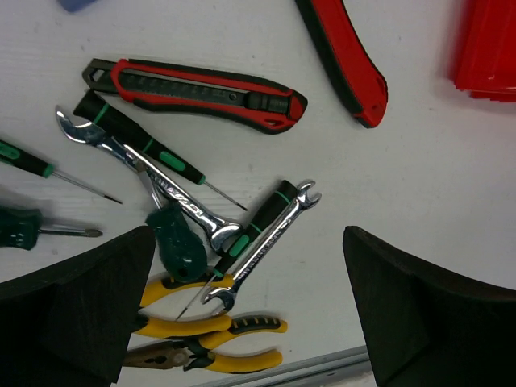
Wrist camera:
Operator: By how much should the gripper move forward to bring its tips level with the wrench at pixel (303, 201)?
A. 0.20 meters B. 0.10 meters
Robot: B
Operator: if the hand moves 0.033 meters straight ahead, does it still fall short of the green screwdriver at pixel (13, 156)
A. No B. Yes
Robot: B
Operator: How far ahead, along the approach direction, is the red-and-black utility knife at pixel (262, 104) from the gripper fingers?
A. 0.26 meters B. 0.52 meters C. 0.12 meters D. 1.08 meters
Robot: C
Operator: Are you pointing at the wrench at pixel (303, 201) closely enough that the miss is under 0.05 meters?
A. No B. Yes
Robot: A
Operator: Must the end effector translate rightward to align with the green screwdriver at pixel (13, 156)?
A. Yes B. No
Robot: B
